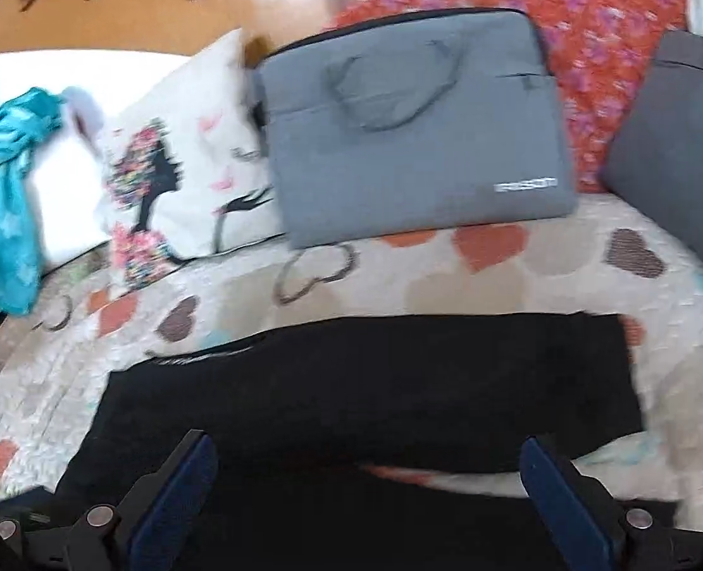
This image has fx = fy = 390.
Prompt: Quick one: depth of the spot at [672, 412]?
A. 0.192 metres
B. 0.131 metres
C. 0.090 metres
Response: A.

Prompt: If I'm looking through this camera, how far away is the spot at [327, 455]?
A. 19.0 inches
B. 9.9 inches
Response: B.

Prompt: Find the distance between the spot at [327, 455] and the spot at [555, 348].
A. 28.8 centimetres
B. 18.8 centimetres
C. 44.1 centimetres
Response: B.

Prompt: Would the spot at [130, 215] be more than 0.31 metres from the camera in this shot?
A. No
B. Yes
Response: B.

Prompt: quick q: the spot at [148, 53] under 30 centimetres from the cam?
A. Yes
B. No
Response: B.

